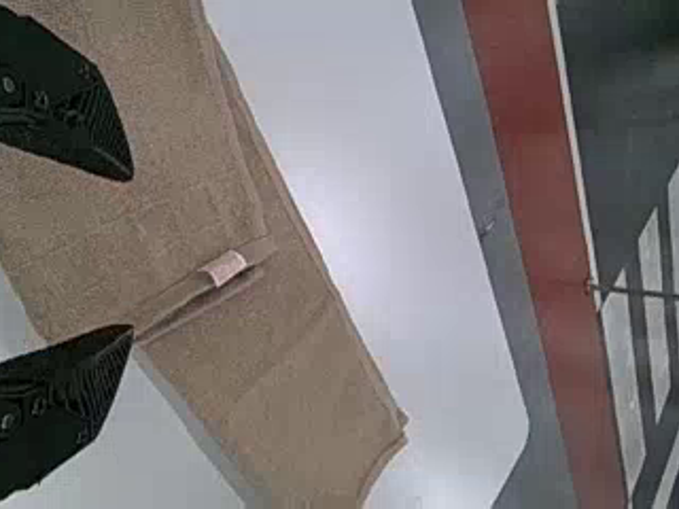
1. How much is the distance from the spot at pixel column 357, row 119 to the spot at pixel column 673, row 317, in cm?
560.9
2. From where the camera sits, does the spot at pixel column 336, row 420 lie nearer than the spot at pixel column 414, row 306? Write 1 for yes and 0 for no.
1
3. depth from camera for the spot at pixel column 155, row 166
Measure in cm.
29.8
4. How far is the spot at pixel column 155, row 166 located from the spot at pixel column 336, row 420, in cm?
28.9
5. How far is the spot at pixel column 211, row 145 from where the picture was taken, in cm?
32.3
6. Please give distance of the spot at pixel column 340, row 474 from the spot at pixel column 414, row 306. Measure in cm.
19.3
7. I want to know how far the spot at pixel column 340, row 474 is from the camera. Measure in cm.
45.1
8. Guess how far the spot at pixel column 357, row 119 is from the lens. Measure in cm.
44.4
